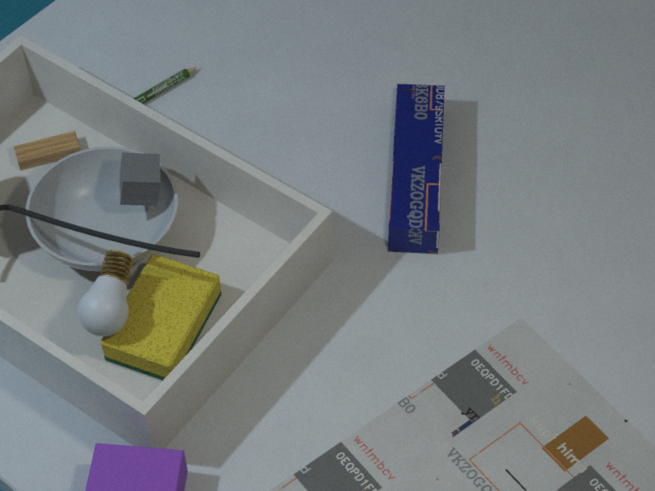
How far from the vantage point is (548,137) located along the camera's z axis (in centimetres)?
152.9

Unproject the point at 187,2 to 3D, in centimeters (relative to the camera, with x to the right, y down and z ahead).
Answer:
(-14.9, -26.0, 165.2)

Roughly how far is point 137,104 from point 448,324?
36.1 cm

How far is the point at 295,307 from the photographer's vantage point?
55.58 inches

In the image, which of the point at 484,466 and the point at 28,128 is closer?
the point at 484,466

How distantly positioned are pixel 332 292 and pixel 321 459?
17.4 centimetres

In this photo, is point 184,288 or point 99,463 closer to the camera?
point 99,463

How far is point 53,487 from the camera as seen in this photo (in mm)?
1305

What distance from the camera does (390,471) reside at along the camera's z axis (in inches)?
51.49

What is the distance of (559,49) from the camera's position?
1601 mm

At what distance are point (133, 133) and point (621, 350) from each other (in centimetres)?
50.9

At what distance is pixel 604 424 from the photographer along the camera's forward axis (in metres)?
1.332

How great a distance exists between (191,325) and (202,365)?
65 mm

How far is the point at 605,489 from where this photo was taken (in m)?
1.294

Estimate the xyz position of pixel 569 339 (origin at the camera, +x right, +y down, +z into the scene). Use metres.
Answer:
(0.217, 0.084, 1.386)

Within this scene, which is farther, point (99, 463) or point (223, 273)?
point (223, 273)

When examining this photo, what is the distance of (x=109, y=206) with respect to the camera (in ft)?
4.846
